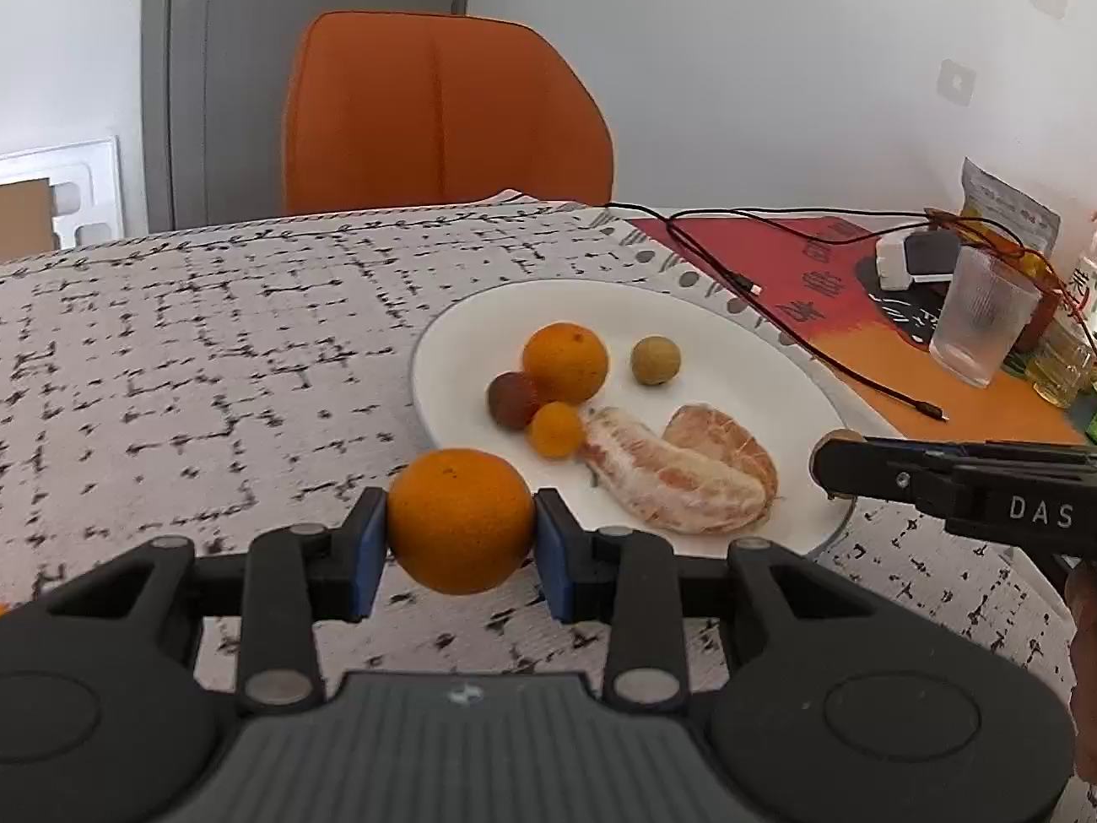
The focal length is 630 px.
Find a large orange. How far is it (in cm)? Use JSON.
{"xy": [458, 512], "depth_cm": 12.8}
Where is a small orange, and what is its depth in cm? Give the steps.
Pixel: (565, 360)
Edges: (544, 327), (590, 397)
Size in the image = sqrt((590 - 544)**2 + (397 - 327)**2) = 84 px
True size ~ 3.9 cm
Distance = focal length * true size / size in the image = 630 * 3.9 / 84 = 29.2 cm
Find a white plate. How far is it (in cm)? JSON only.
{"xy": [734, 371], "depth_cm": 31.6}
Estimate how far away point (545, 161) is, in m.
0.829
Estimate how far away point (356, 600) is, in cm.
9.7
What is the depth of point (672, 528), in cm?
23.1
